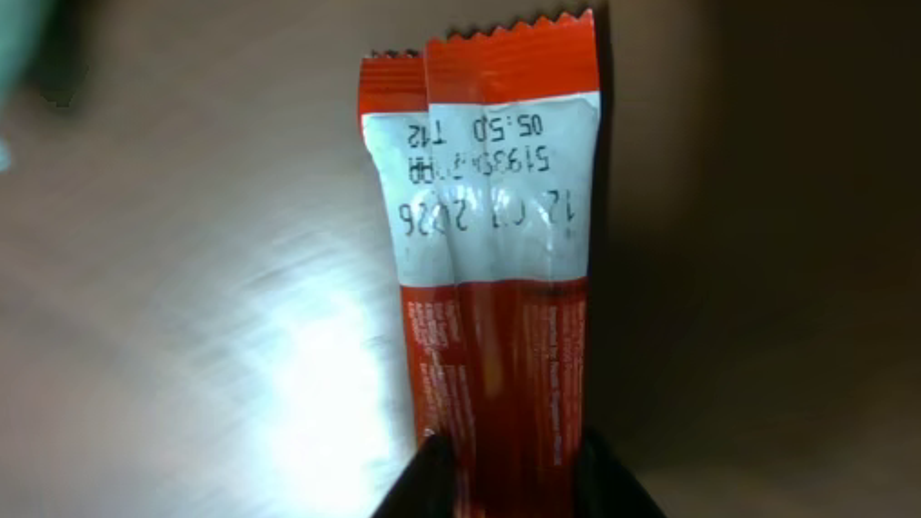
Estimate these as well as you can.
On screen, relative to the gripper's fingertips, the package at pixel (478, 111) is higher.
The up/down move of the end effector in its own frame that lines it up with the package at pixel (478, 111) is 6 cm up.
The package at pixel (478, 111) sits 6 cm from the gripper's fingertips.
